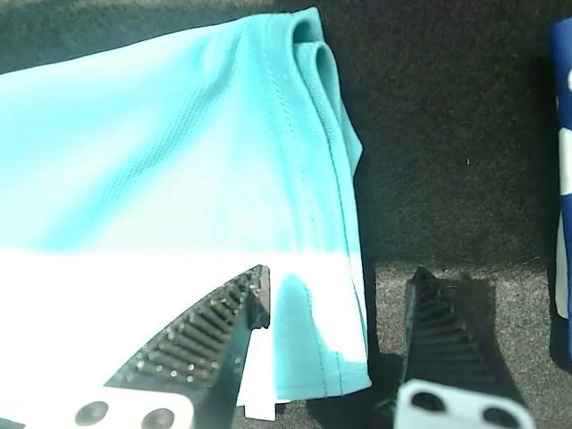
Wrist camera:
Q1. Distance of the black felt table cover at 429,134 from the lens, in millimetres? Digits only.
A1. 158

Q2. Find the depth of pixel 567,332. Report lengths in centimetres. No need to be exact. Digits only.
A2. 17

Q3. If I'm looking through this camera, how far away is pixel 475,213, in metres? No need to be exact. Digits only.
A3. 0.16

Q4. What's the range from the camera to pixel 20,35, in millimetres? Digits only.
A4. 166

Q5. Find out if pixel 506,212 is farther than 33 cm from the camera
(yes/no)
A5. no

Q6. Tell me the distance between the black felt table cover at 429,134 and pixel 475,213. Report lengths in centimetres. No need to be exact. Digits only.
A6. 4

